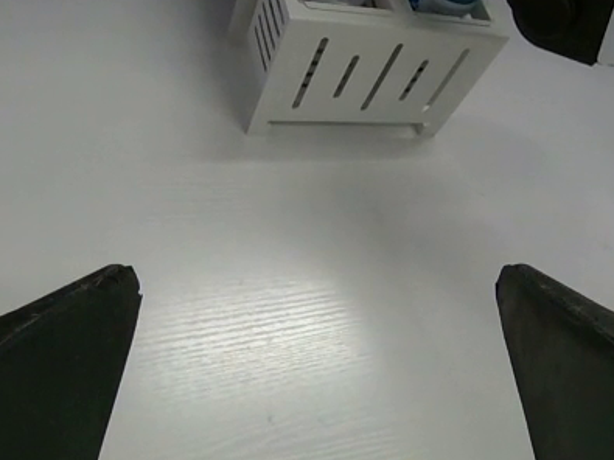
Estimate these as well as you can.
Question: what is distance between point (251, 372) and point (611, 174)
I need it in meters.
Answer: Approximately 0.448 meters.

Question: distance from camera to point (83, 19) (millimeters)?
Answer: Approximately 511 millimeters.

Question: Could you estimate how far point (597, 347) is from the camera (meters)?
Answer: Approximately 0.092 meters.

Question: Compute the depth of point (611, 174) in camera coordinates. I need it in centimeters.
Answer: Approximately 62.7 centimeters.

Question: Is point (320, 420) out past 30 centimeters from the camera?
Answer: Yep.

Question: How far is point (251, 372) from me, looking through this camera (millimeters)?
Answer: Approximately 411 millimeters.

